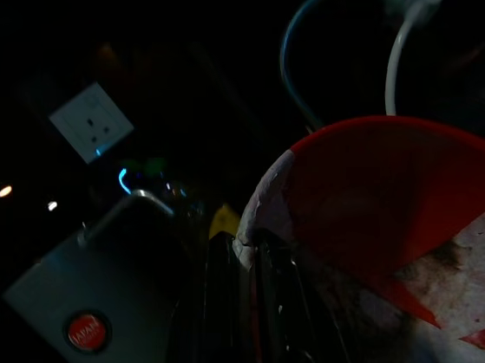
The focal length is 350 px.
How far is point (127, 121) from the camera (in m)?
0.48
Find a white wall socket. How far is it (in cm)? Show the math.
Position in the image: (90, 120)
Edges: (72, 99), (110, 147)
Span in the image = √((110 − 72)² + (147 − 99)²) = 61 px
True span ≈ 8.2 cm
Distance = focal length × true span / span in the image = 350 × 8.2 / 61 = 47.0 cm
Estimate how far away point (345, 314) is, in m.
0.14
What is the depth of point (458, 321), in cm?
13.1
